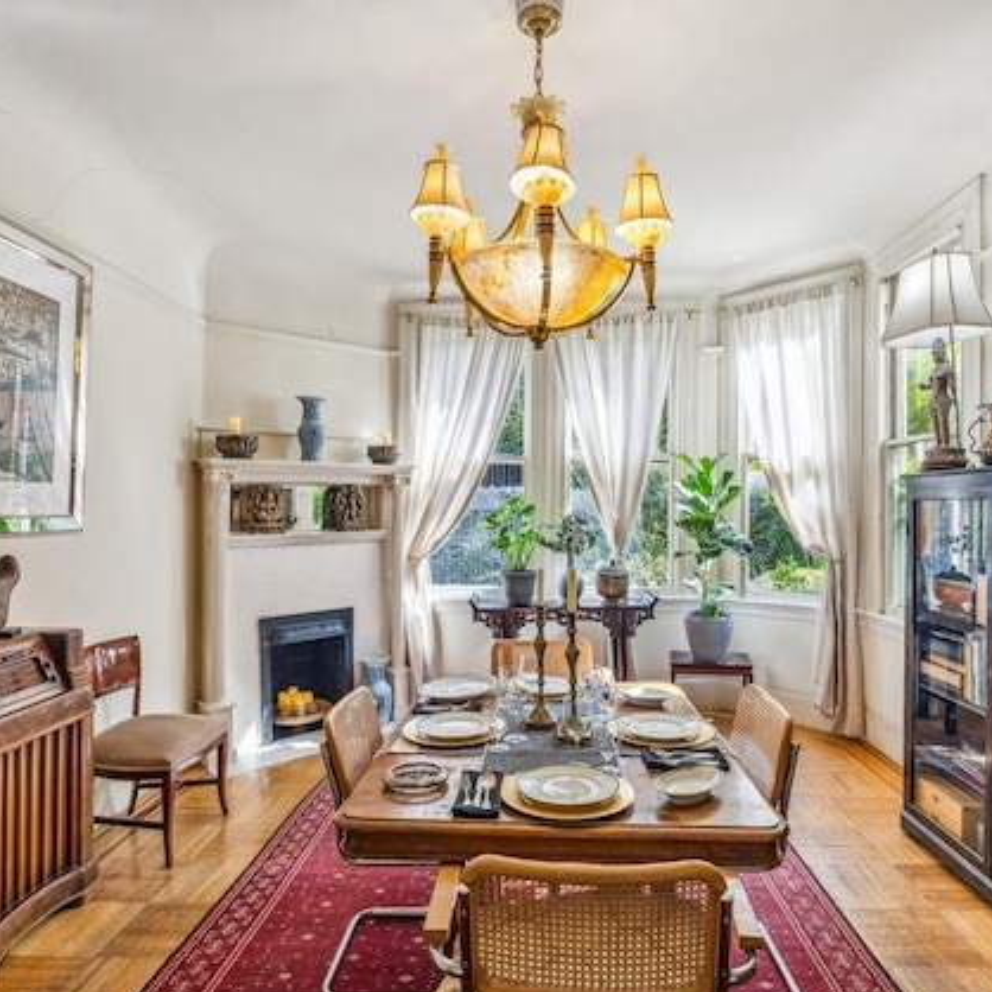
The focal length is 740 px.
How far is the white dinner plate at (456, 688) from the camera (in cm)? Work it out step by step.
Edges: (419, 688), (494, 688)
Physical span ≈ 26.3 cm
Span in pixels = 494 - 419 = 75 px
Depth = focal length · physical span / span in pixels = 740 · 26.3 / 75 = 259.5 cm
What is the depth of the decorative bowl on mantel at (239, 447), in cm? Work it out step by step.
Edges: (214, 444), (259, 446)
Physical span ≈ 23.7 cm
Span in pixels = √((259 - 214)² + (446 - 444)²) = 45 px
Depth = focal length · physical span / span in pixels = 740 · 23.7 / 45 = 389.7 cm
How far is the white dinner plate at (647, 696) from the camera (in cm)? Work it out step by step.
Edges: (617, 692), (671, 697)
Physical span ≈ 18.7 cm
Span in pixels = √((671 - 617)² + (697 - 692)²) = 54 px
Depth = focal length · physical span / span in pixels = 740 · 18.7 / 54 = 256.3 cm
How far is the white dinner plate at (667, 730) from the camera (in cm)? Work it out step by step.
Edges: (615, 728), (709, 728)
Physical span ≈ 27.6 cm
Span in pixels = 709 - 615 = 94 px
Depth = focal length · physical span / span in pixels = 740 · 27.6 / 94 = 217.3 cm
